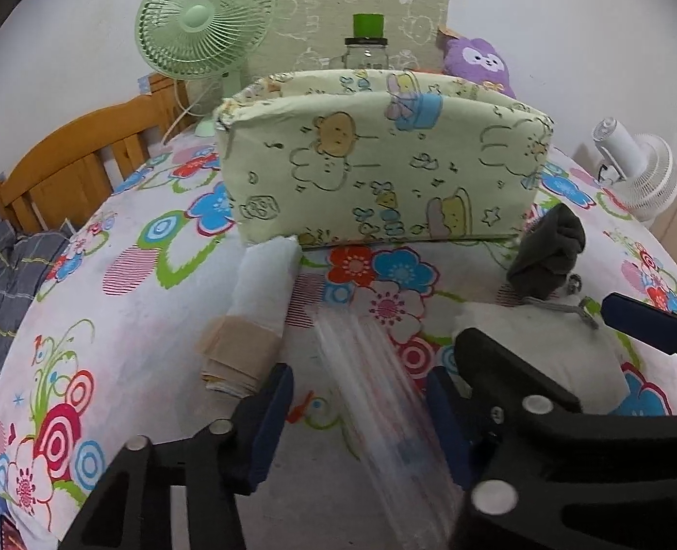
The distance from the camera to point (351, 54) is 40 cm.
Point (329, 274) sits 18 cm from the camera.
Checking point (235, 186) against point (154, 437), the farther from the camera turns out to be point (235, 186).
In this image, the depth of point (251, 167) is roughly 15 cm.
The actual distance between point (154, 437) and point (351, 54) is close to 55 cm.
